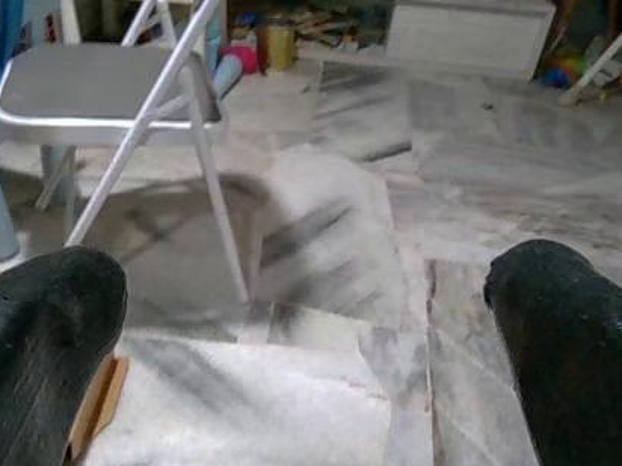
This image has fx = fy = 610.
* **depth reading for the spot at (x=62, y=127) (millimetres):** 922
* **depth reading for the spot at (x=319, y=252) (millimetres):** 1395
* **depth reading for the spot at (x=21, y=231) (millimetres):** 1311
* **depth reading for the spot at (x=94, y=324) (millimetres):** 86
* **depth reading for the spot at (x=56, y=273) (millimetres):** 77
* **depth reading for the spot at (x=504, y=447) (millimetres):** 1031
